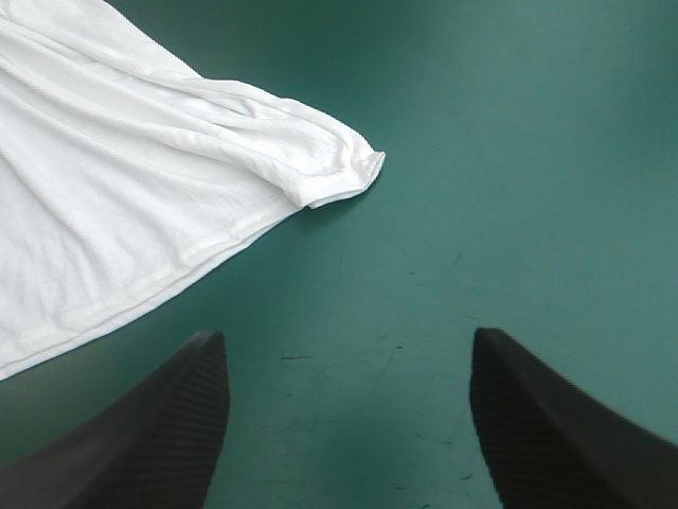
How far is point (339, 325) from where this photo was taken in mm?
384

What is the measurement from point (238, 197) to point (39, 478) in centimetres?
35.8

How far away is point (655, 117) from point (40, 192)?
50.8 cm

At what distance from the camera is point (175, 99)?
1.488 ft

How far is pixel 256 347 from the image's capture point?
1.247ft

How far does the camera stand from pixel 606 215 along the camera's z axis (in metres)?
0.408

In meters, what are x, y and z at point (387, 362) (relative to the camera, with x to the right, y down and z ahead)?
(0.035, 0.094, 0.373)

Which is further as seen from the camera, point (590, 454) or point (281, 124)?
point (281, 124)

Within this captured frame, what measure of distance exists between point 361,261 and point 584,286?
0.539 ft

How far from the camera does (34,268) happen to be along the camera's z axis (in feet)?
1.332

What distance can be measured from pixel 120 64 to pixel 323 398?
1.100ft

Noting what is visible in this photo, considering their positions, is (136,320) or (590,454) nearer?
(590,454)

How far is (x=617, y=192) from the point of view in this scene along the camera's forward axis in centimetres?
41.4

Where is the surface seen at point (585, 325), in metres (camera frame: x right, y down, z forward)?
(0.177, 0.068, 0.378)

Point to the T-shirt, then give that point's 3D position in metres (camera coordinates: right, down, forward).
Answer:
[128,212], at (-0.167, -0.014, 0.419)

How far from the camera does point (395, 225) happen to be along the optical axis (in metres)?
0.410

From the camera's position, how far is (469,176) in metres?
0.424
